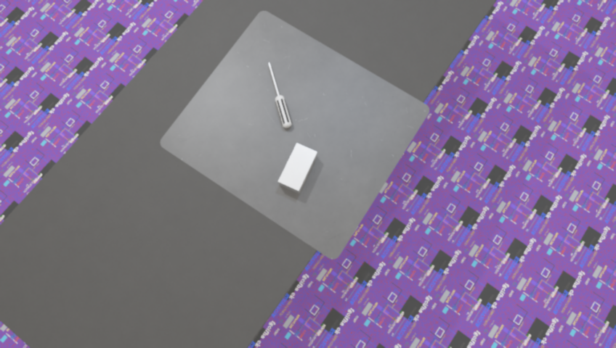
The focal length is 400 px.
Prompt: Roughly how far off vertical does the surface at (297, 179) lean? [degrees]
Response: 90

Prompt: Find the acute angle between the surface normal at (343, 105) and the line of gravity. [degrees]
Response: 0

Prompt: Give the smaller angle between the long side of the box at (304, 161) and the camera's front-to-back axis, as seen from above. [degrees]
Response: 26

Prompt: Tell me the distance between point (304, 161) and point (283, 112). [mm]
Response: 120

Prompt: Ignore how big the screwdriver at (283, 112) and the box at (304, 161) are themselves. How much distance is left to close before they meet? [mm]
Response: 47

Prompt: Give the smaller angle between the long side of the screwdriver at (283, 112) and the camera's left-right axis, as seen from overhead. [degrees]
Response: 74

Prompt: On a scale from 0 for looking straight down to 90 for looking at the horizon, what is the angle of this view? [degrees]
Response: 13

